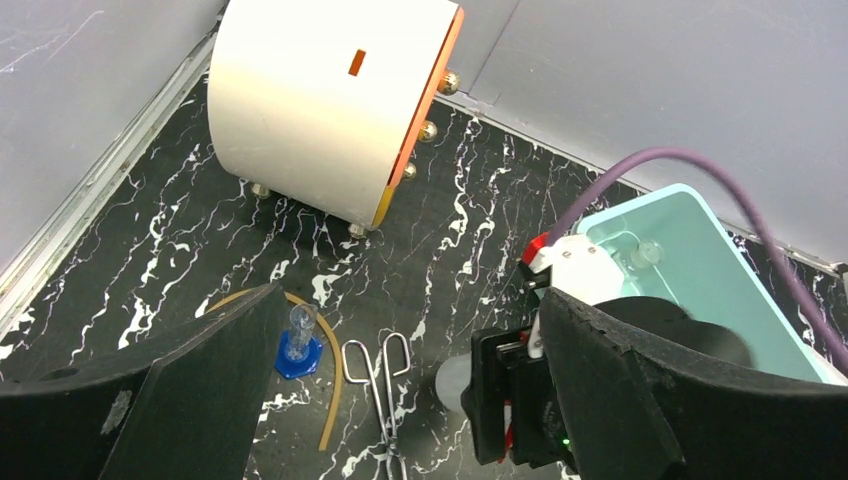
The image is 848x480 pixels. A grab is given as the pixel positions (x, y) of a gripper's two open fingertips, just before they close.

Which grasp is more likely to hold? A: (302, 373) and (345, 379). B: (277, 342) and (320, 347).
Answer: B

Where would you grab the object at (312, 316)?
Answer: [[279, 334], [322, 340]]

